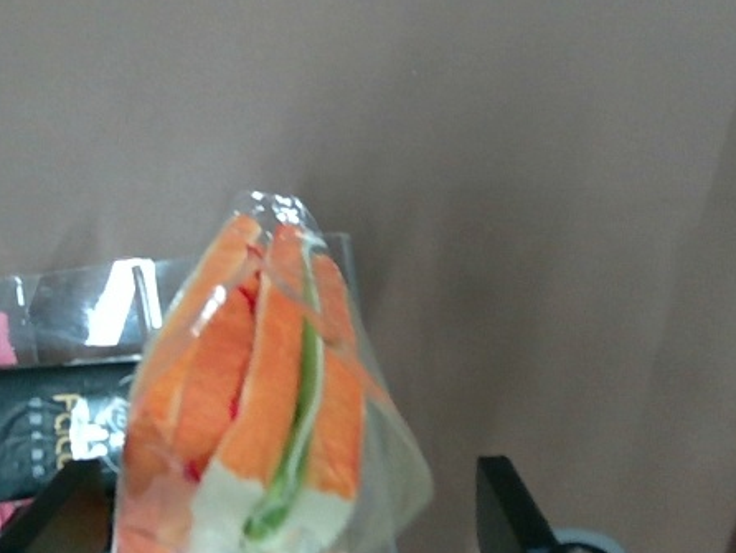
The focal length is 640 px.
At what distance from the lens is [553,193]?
1.308ft

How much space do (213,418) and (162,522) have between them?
0.036 metres

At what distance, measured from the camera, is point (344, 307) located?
176 mm

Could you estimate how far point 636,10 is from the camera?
39.9 centimetres

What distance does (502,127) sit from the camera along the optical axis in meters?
0.391

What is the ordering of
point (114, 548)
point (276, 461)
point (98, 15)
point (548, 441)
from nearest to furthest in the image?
point (276, 461) < point (114, 548) < point (98, 15) < point (548, 441)

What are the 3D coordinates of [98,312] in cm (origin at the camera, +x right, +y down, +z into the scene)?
(-15.5, 2.1, 35.9)

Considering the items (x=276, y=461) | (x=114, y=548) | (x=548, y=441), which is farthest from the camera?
(x=548, y=441)

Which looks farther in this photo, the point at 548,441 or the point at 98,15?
the point at 548,441

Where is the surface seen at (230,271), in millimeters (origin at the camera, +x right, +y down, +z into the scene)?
(-39, -2, 178)

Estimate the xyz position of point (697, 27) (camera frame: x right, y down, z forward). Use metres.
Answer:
(0.210, -0.159, 0.406)

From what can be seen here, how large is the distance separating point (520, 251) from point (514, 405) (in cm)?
9.6

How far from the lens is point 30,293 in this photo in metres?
0.353

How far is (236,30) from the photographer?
36.2 cm

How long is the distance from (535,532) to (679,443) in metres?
0.362

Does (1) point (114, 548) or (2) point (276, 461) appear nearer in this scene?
(2) point (276, 461)

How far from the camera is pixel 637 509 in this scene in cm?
42.3

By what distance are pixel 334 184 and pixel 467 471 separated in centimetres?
19.5

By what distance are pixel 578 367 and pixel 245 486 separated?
32.3cm

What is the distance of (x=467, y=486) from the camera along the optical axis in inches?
15.89

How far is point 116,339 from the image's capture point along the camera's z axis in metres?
0.362

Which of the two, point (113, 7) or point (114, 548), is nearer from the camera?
point (114, 548)

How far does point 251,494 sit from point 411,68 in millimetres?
307
